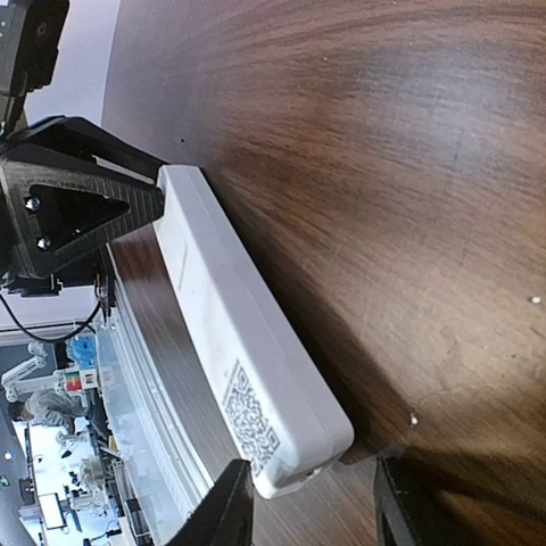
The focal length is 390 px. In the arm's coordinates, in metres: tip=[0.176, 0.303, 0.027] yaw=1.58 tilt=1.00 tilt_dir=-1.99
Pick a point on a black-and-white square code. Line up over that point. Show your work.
Black-and-white square code: at (248, 412)
Where the gripper would land: (314, 477)
Offset right in the image ≈ -0.020 m
Offset up in the image ≈ 0.014 m
Image right, in the arm's axes = (cos(yaw), sin(yaw)) = (cos(1.58), sin(1.58)) = (-0.009, 1.000)
Image up, in the arm's axes = (-sin(yaw), cos(yaw)) = (-1.000, -0.009)
Move = offset right * image right + offset up * image up = -0.020 * (-0.009, 1.000) + 0.014 * (-1.000, -0.009) = (-0.014, -0.020) m
Target = tip + move = (0.176, 0.303) + (-0.014, -0.020) = (0.162, 0.283) m
Length of the move = sqrt((-0.014)^2 + (-0.020)^2) = 0.024 m
Lined up already (within 0.02 m)? 0.024 >= 0.02, so no
